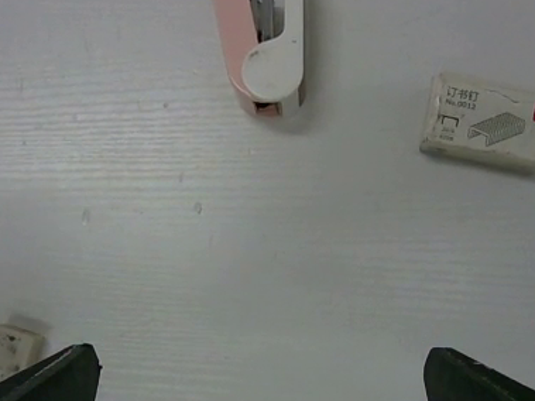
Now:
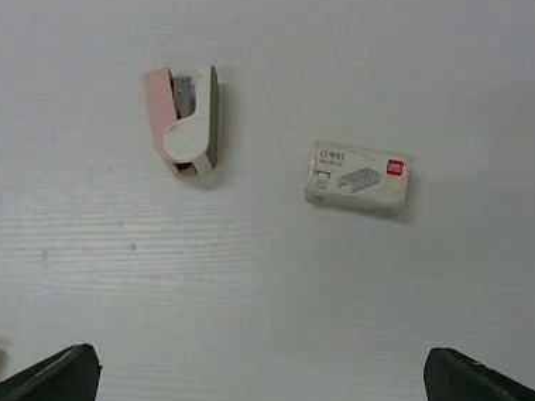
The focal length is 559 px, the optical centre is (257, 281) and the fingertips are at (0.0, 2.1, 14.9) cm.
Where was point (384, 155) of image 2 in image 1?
[531, 96]
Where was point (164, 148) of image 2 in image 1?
[242, 82]
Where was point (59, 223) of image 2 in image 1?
[103, 176]
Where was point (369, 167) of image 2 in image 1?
[510, 111]
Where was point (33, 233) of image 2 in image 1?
[69, 188]
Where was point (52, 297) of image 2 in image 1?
[99, 272]
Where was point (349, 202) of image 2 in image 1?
[479, 157]
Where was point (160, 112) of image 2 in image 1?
[234, 29]
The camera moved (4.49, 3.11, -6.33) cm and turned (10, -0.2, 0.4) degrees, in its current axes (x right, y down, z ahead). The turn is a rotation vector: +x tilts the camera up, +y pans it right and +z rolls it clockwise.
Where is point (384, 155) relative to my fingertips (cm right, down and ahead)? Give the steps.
In image 1: (531, 96)
Lens distortion: small
Corrected for the turn = (531, 96) rotated by (-10, 0.2, -0.4) degrees = (521, 197)
Shift in x = 521 - 384 = 137 px
Pixels from centre = 521 - 257 = 264 px
Depth = (focal length * move right - pixels from centre * move ahead) / shift = (559 * 4.49 - 264 * (-6.33)) / 137 = (2509.91 - (-1671.12)) / 137 = 4181.03 / 137 = 30.5 cm
Right of the camera = (x - centre x) * depth / focal length = (384 - 257) * 30.5 / 559 = 6.9 cm
Down from the camera = (y - centre y) * depth / focal length = (155 - 281) * 30.5 / 559 = -6.9 cm
From the fingertips = (right, down, depth) - fingertips = (6.9, -6.9, 30.5) - (0.0, 2.1, 14.9) = (6.9, -9.0, 15.6) cm
If I closed now, would that point be between the fingertips? no
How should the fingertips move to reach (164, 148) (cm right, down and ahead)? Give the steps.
In image 1: (242, 82)
Lens distortion: small
Corrected for the turn = (242, 82) rotated by (-10, 0.2, -0.4) degrees = (244, 187)
Shift in x = 244 - 164 = 80 px
Pixels from centre = 244 - 257 = -13 px
Depth = (focal length * move right - pixels from centre * move ahead) / shift = (559 * 4.49 - (-13) * (-6.33)) / 80 = (2509.91 - 82.29) / 80 = 2427.62 / 80 = 30.3 cm
Right of the camera = (x - centre x) * depth / focal length = (164 - 257) * 30.3 / 559 = -5.0 cm
Down from the camera = (y - centre y) * depth / focal length = (148 - 281) * 30.3 / 559 = -7.2 cm
From the fingertips = (right, down, depth) - fingertips = (-5.0, -7.2, 30.3) - (0.0, 2.1, 14.9) = (-5.0, -9.3, 15.4) cm
If I closed now, would that point be between the fingertips? no
